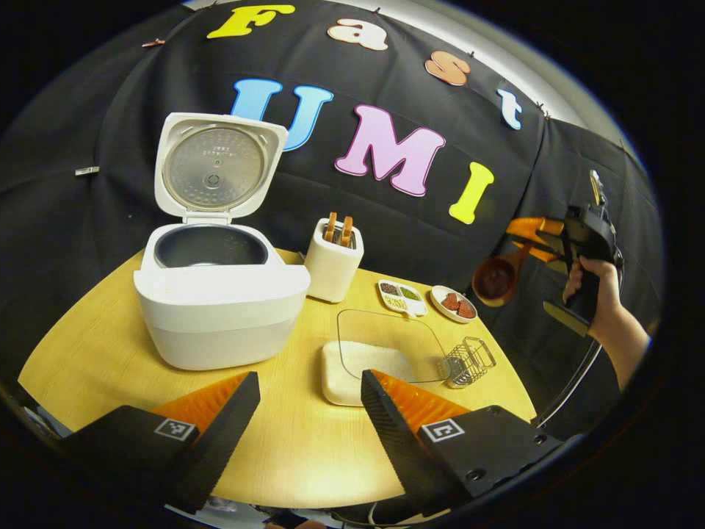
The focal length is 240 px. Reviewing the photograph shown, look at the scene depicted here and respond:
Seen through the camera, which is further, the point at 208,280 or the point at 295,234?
the point at 295,234

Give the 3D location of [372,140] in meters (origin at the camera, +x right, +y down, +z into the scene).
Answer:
(0.086, -0.461, 0.678)

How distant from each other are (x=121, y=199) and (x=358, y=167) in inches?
34.08

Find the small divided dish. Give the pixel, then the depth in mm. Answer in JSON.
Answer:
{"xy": [400, 296], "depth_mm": 728}

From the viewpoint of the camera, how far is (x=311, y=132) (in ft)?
2.07

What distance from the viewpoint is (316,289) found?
55.4 centimetres

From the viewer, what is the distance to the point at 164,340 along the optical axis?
0.680 ft

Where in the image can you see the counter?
(306,455)

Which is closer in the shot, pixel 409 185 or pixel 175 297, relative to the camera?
pixel 175 297

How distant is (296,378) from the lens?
1.158ft

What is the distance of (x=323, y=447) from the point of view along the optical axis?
245 mm

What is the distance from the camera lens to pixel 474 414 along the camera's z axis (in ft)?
0.25

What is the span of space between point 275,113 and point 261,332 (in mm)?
719

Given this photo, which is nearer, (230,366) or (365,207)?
(230,366)

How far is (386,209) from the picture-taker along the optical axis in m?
0.81

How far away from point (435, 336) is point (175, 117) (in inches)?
32.27

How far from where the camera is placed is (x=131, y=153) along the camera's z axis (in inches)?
17.21

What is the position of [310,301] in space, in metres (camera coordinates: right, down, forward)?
(-0.103, 0.105, 0.568)

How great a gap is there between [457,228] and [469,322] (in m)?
0.42
